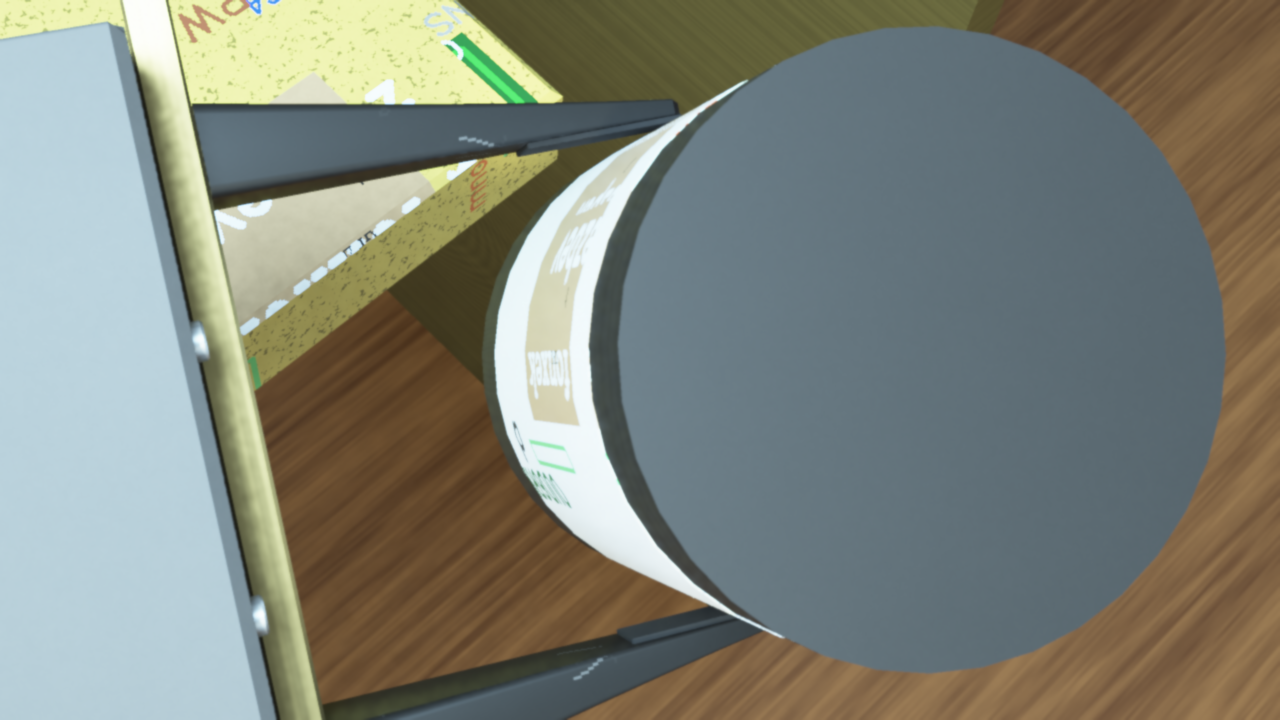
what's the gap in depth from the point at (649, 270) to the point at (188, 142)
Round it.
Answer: ~2 inches
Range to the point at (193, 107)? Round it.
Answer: ~9 inches
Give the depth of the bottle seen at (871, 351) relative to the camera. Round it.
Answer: ~7 inches
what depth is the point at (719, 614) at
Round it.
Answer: ~10 inches
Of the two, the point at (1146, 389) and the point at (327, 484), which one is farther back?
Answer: the point at (327, 484)
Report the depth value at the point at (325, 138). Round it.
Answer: ~9 inches
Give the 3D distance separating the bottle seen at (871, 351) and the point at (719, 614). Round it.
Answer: ~3 inches
